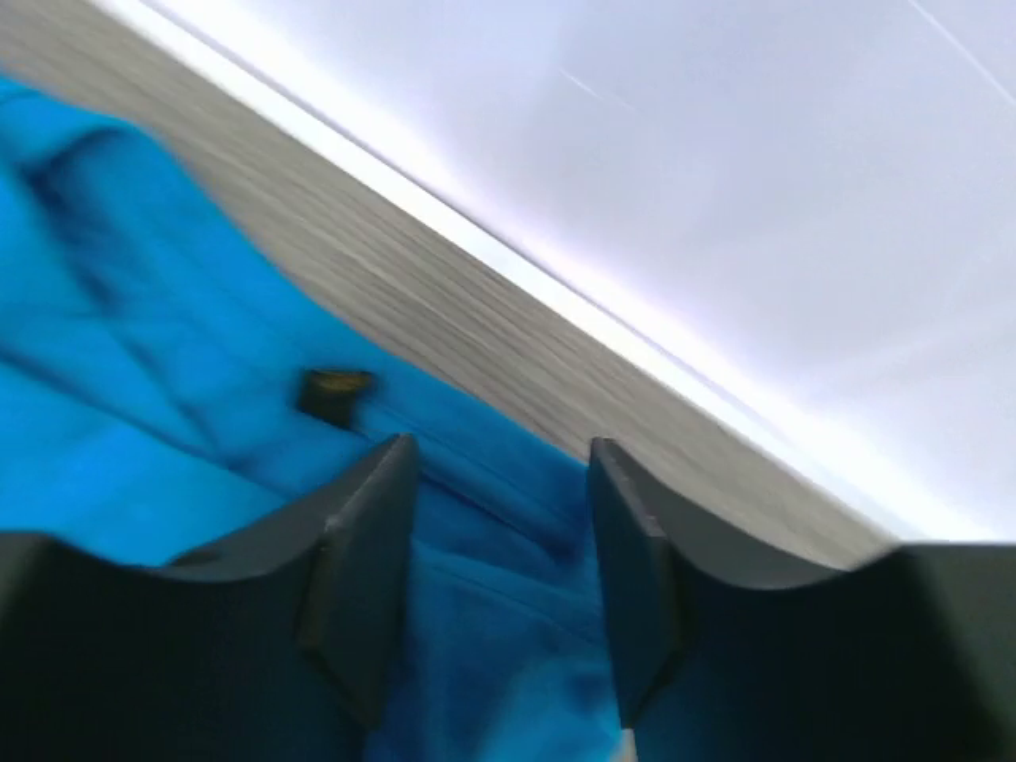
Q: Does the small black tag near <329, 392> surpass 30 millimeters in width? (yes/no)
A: no
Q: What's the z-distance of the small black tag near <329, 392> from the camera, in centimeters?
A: about 14.8 centimeters
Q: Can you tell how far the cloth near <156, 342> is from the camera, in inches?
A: about 5.6 inches
